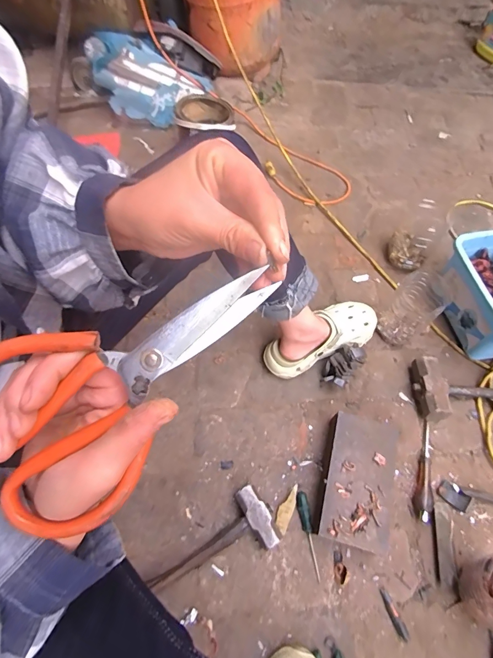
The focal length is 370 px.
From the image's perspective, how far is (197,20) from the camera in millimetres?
1135

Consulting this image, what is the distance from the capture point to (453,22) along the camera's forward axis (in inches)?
57.58

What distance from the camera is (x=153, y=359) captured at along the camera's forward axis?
8.23 inches

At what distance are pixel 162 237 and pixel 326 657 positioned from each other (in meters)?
0.69

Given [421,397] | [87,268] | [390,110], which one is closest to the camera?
[87,268]

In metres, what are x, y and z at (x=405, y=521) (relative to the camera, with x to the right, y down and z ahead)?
(0.296, 0.358, 0.683)

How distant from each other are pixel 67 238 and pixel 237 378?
57.1 cm

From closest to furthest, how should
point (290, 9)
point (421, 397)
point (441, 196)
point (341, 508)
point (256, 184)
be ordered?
point (256, 184) → point (341, 508) → point (421, 397) → point (441, 196) → point (290, 9)

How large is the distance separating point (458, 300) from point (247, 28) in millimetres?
1029

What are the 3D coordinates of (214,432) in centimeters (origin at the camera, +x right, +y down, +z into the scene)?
(-6.5, 21.0, 74.3)

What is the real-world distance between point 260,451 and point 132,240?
0.56m

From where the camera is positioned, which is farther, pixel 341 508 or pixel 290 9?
pixel 290 9

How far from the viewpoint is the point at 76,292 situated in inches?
12.81

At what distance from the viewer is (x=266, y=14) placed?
113.7 cm

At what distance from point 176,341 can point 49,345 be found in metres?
0.07

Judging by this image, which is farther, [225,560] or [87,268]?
[225,560]

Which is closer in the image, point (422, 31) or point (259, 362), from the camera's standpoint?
point (259, 362)

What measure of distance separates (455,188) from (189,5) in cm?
97.8

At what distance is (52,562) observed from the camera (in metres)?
0.22

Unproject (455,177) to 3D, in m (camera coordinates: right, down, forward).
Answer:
(0.649, -0.471, 1.140)

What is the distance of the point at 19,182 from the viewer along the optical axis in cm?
27.3

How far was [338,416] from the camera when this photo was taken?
2.336ft

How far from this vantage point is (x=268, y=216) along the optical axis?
20.9cm
